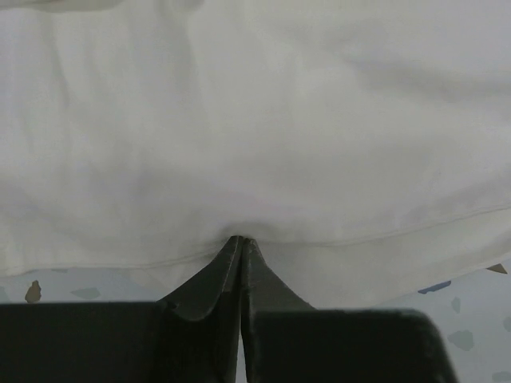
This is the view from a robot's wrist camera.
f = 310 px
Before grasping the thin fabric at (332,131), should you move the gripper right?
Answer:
Yes.
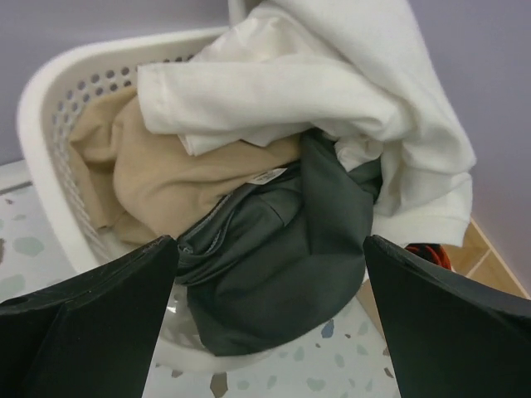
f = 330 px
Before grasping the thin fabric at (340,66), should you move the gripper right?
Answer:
Yes.
